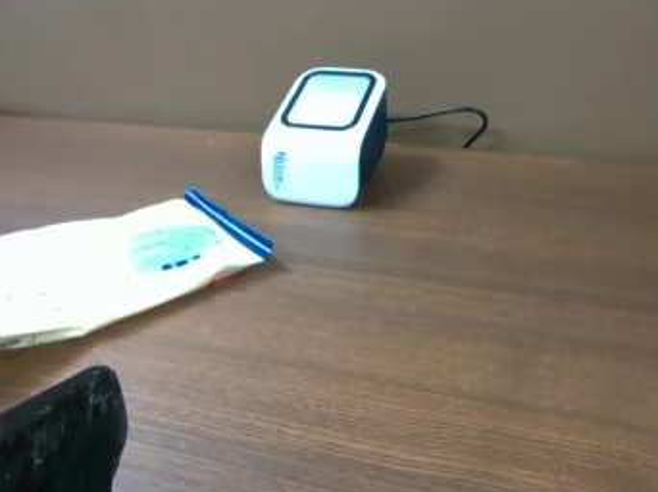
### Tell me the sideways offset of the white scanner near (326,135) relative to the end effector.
About 8.5 cm to the left.

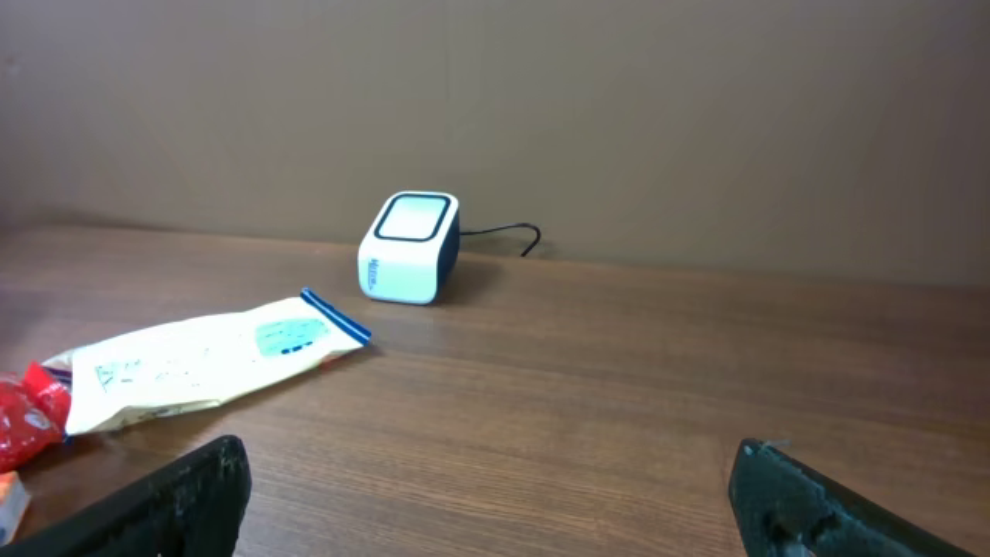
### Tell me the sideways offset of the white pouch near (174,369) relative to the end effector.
About 24.0 cm to the left.

